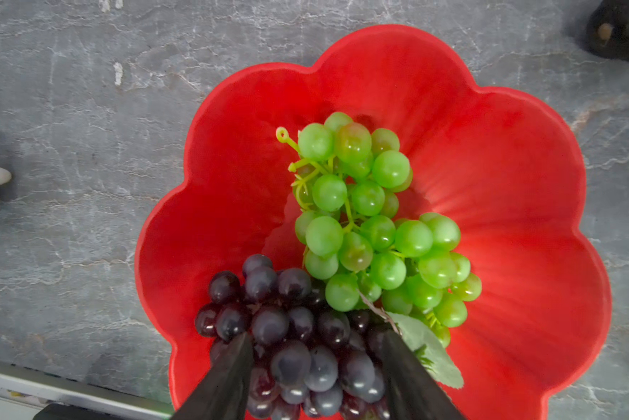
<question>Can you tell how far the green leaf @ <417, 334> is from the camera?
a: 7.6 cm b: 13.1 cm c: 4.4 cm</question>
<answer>b</answer>
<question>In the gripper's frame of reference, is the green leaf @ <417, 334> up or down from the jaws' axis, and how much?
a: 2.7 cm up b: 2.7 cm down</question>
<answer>b</answer>
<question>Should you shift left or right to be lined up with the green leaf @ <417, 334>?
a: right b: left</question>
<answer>a</answer>
